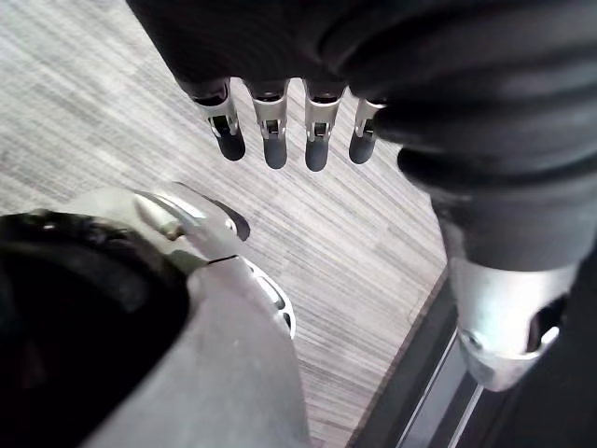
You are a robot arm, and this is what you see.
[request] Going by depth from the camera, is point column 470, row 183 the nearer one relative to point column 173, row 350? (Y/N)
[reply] Y.
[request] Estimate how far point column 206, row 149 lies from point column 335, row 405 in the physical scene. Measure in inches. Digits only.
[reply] 28.3
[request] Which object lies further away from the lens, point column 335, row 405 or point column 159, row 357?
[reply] point column 335, row 405
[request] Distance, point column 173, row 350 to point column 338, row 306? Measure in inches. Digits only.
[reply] 25.7
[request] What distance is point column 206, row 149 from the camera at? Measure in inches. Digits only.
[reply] 22.0
